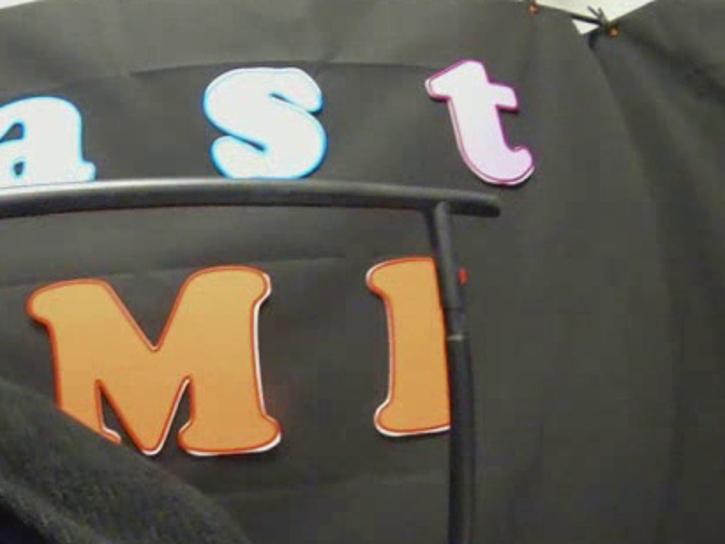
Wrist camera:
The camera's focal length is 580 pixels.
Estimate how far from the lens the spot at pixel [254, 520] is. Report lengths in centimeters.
84.0 centimeters.
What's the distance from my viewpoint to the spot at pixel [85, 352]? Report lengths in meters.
0.796 meters.
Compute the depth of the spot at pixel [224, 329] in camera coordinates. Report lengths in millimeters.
881 millimeters.
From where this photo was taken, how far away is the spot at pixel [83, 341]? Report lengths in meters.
0.799 meters.
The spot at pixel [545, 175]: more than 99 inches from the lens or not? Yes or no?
No.
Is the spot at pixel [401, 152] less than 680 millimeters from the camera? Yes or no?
No.
